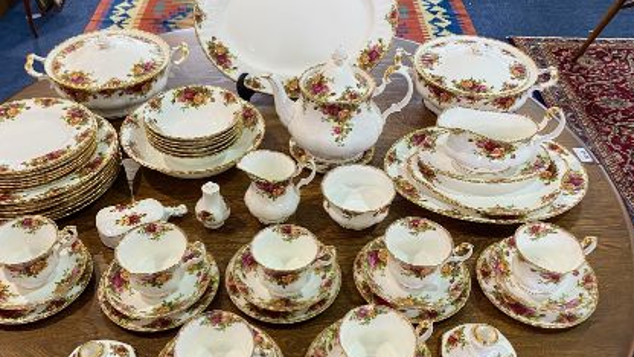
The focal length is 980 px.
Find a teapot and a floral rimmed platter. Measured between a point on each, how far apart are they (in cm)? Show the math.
Teapot: at (337, 109), depth ≈ 148.3 cm
Floral rimmed platter: at (448, 209), depth ≈ 146.7 cm
Gap across the image ≈ 22.4 cm
Depth gap = 148.3 - 146.7 = 1.6 cm
Distance = √(gap across the image² + depth gap²) = √(22.4² + 1.6²) = 22.5 cm
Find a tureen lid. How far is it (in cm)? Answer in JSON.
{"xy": [107, 60], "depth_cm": 168.2}
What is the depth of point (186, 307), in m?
1.334
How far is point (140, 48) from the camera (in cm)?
171.9
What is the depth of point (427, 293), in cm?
134.8
